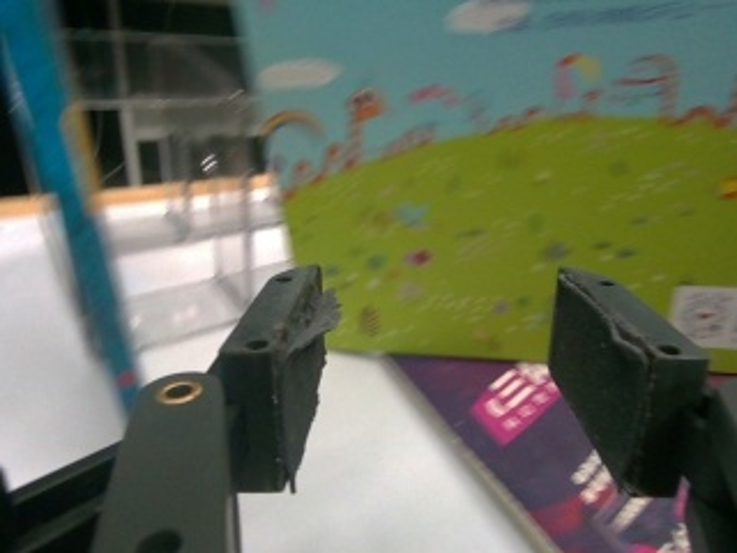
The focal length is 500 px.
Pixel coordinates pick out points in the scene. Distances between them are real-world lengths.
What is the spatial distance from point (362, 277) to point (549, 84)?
0.395 feet

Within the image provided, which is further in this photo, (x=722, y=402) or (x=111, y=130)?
(x=111, y=130)

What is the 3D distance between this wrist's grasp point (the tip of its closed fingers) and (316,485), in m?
0.12

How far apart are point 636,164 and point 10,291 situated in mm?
325

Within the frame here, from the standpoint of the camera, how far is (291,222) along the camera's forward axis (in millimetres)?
247

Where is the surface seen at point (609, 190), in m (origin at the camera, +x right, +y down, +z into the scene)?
(0.104, -0.037, 0.210)

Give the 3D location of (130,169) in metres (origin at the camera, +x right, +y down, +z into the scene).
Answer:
(-0.794, -0.357, 1.698)

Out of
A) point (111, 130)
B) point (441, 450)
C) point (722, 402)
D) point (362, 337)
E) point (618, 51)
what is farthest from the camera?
point (111, 130)

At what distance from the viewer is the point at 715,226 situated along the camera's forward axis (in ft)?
0.68

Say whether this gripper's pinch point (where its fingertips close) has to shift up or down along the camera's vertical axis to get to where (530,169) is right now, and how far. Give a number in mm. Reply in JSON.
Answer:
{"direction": "up", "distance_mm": 54}

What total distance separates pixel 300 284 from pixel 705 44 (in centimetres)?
18.6

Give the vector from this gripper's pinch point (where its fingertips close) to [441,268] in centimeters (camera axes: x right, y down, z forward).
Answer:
(2.0, -1.2, 12.7)

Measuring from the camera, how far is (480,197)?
22.3 cm

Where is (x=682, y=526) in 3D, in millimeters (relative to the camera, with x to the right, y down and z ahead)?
(115, 92, 177)

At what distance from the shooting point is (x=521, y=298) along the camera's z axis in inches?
9.28

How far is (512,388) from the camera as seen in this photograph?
231 mm

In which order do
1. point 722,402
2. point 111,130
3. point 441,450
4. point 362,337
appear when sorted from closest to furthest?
1. point 722,402
2. point 441,450
3. point 362,337
4. point 111,130

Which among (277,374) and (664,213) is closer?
(277,374)

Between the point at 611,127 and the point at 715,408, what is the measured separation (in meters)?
0.17

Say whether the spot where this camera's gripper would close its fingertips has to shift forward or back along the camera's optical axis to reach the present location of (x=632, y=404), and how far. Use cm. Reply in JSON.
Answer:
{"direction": "back", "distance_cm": 4.0}

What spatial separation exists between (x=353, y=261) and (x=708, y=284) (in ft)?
0.54

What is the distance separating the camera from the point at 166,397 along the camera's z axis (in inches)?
2.67

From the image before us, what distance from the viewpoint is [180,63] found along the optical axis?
0.32 m

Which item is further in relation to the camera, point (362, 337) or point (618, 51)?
point (362, 337)

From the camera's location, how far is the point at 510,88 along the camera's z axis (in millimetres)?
203

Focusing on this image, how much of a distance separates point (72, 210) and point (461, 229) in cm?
15.5

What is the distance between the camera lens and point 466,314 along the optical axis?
245 mm
